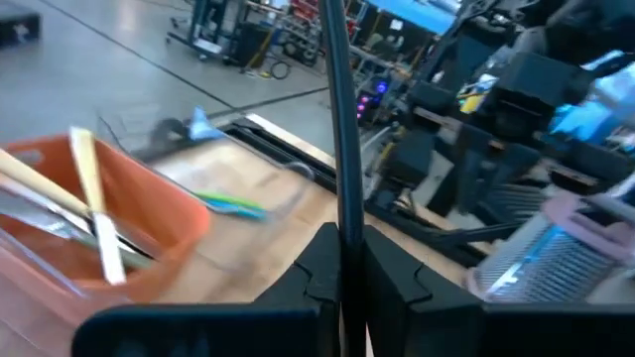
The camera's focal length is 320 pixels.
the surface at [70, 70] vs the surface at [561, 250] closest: surface at [561, 250]
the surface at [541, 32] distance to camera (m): 0.30
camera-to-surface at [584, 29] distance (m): 0.26
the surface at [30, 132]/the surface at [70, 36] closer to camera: surface at [30, 132]
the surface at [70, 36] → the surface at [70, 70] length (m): 0.81
